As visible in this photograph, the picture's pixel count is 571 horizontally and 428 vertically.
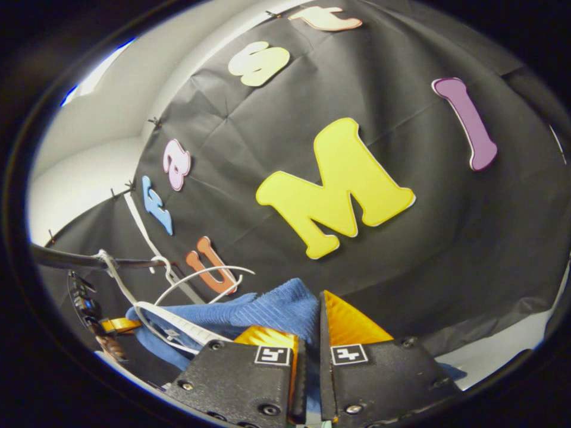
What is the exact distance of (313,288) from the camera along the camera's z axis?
21.66 inches

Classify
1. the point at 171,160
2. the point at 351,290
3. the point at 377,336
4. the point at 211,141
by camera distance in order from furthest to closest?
1. the point at 171,160
2. the point at 211,141
3. the point at 351,290
4. the point at 377,336

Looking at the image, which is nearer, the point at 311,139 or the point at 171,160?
the point at 311,139

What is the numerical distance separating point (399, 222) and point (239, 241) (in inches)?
19.21

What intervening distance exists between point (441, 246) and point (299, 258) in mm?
399

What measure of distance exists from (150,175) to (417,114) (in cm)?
115.2

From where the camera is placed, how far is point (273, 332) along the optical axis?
0.274 ft

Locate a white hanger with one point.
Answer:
[181,324]

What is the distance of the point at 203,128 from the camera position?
578 mm

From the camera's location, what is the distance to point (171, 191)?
29.50 inches

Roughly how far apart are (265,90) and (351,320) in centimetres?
60.9

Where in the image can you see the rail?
[72, 260]

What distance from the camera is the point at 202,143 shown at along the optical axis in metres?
0.593

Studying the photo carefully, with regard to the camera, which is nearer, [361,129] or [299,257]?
[361,129]

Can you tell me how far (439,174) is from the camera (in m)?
0.318

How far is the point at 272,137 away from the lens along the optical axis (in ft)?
1.558

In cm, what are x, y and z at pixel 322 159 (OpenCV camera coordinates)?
(8.2, -14.6, 42.3)

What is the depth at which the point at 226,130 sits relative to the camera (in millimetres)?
538

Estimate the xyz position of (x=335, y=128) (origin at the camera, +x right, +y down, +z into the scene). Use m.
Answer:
(0.109, -0.224, 0.389)
